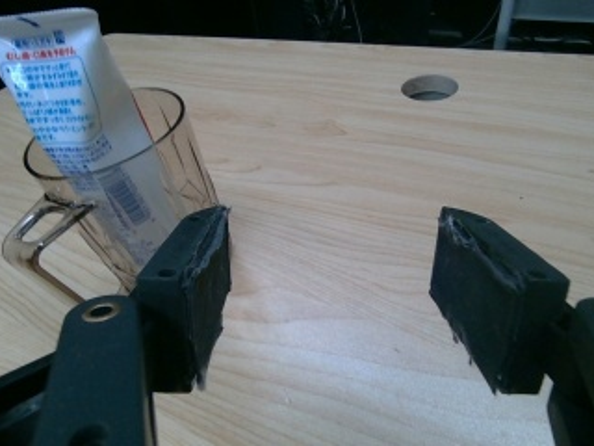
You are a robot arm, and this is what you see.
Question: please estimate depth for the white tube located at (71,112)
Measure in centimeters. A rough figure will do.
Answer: 16cm

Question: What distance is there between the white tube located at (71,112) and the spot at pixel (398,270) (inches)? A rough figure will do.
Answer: 7in

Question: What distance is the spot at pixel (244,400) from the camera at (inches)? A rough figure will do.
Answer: 7in

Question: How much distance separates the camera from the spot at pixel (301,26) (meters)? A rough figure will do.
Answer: 1.66m

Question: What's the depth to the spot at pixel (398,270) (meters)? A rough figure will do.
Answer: 0.23m

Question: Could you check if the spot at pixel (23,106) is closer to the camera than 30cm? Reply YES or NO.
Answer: YES

